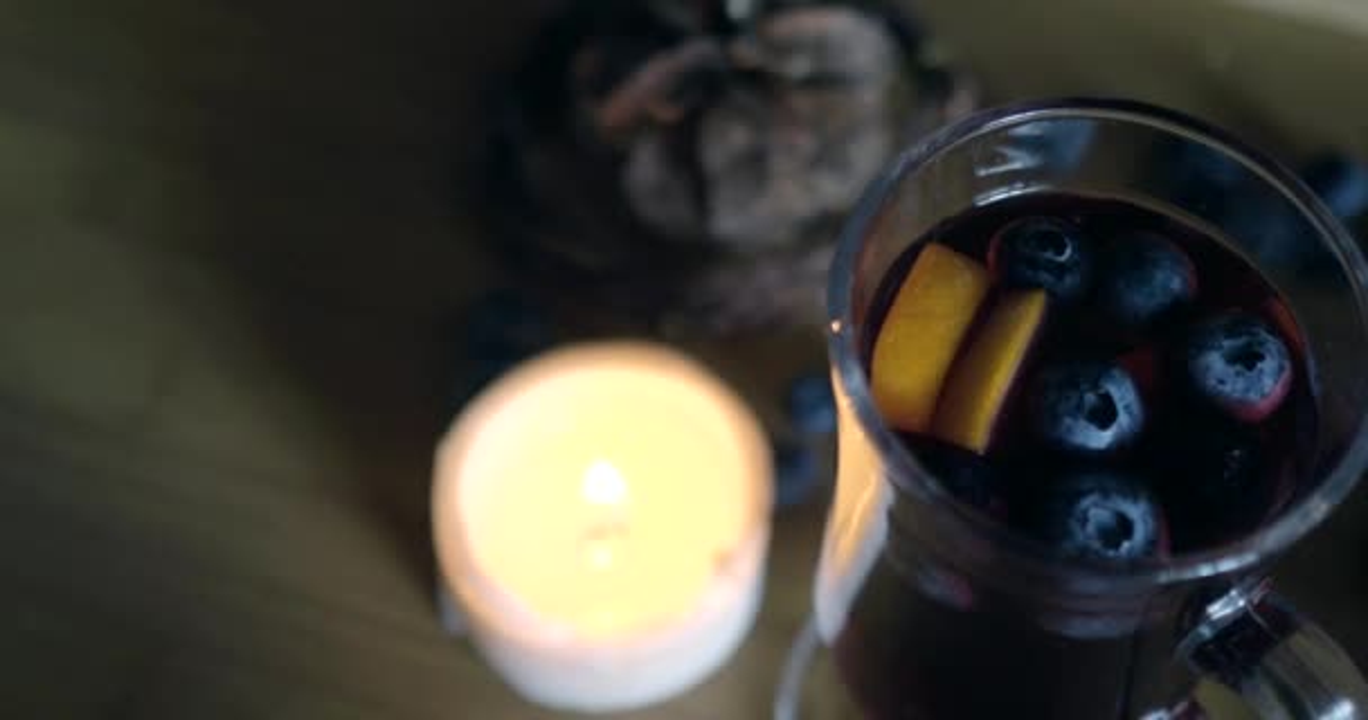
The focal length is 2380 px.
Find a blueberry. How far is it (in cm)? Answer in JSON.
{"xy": [1101, 518], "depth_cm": 29.2}
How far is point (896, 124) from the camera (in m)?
0.443
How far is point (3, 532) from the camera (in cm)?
44.5
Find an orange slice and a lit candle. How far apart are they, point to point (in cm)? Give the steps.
Orange slice: at (925, 334), depth ≈ 31.2 cm
Lit candle: at (604, 523), depth ≈ 44.0 cm
Difference across the image ≈ 5.7 cm
Depth difference = 44.0 - 31.2 = 12.8 cm
Total distance = √(difference across the image² + depth difference²) = √(5.7² + 12.8²) = 14.0 cm
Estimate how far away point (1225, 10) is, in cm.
48.9
